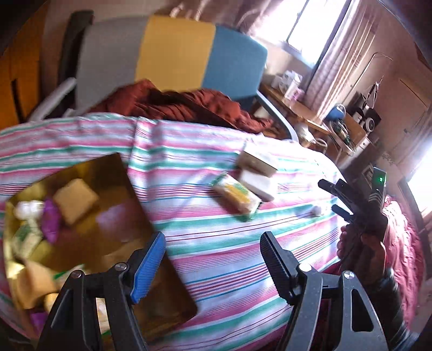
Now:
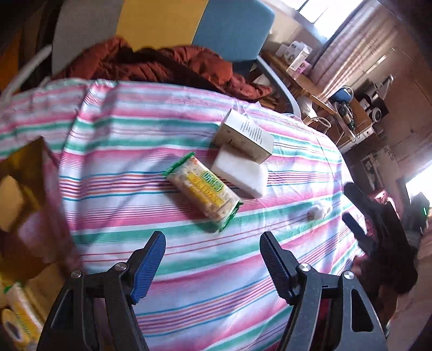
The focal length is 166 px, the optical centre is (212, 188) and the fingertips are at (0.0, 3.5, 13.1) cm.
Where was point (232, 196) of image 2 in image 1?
[255, 198]
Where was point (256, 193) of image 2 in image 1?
[270, 197]
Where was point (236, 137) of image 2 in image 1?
[252, 159]
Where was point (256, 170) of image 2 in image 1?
[268, 182]
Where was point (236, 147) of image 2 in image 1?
[253, 167]
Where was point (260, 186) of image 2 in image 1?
[273, 193]
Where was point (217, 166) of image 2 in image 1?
[242, 180]
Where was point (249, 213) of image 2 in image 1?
[267, 210]
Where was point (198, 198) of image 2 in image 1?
[234, 199]
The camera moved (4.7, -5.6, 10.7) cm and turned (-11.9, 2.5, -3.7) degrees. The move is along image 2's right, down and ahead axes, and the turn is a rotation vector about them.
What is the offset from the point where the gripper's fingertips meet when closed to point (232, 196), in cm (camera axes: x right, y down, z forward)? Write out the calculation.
Match in image 1: (255, 198)
Lens distortion: small
Without the rotation = (255, 198) rotated by (11.9, -2.5, 3.7) degrees = (248, 166)
Disparity in y = 166 - 196 = -30 px
Pixels from centre = 166 - 188 = -22 px
Depth = (focal length × move down - pixels from centre × move ahead) / disparity = (166 × (-5.6) - (-22) × 10.7) / (-30) = (-929.6 - (-235.4)) / (-30) = -694.2 / (-30) = 23.1 cm
Right of the camera = (x - centre x) × depth / focal length = (232 - 212) × 23.1 / 166 = 2.8 cm
Down from the camera = (y - centre y) × depth / focal length = (196 - 188) × 23.1 / 166 = 1.1 cm
Offset = (right, down, depth) - fingertips = (2.8, 1.1, 23.1) - (0.0, 3.5, 13.1) = (2.8, -2.4, 10.0) cm
Between the fingers? no
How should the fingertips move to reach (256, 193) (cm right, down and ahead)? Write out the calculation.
Match in image 1: (270, 197)
Lens distortion: small
Without the rotation = (270, 197) rotated by (11.9, -2.5, 3.7) degrees = (263, 166)
Disparity in y = 166 - 193 = -27 px
Pixels from centre = 166 - 188 = -22 px
Depth = (focal length × move down - pixels from centre × move ahead) / disparity = (166 × (-5.6) - (-22) × 10.7) / (-27) = (-929.6 - (-235.4)) / (-27) = -694.2 / (-27) = 25.7 cm
Right of the camera ≈ 7.0 cm
Down from the camera ≈ 0.8 cm
Offset = (right, down, depth) - fingertips = (7.0, 0.8, 25.7) - (0.0, 3.5, 13.1) = (7.0, -2.7, 12.6) cm
Between the fingers? no
